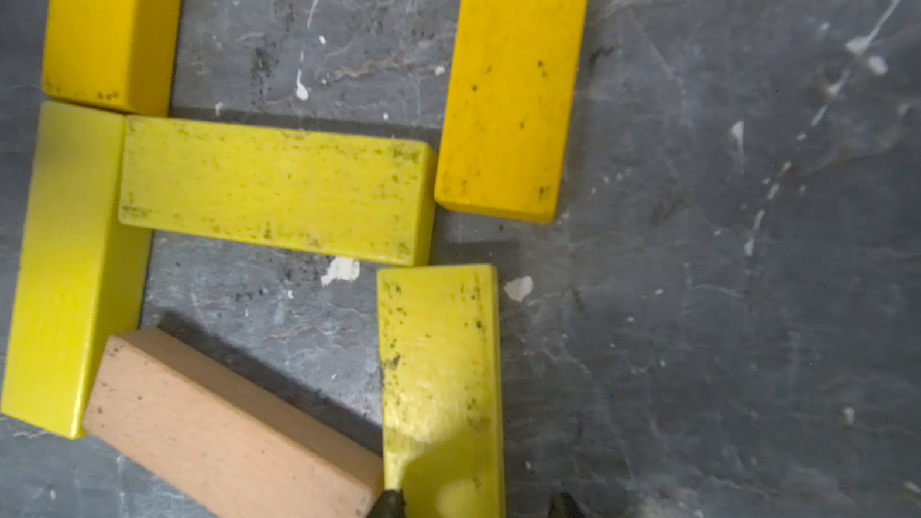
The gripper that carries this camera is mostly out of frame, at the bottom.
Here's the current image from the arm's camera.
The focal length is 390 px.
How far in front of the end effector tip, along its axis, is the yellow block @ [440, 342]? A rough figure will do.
approximately 15mm
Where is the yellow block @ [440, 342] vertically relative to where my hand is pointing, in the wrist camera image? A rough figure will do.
up by 35mm
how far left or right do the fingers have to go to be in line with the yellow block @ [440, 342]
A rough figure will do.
left by 10mm
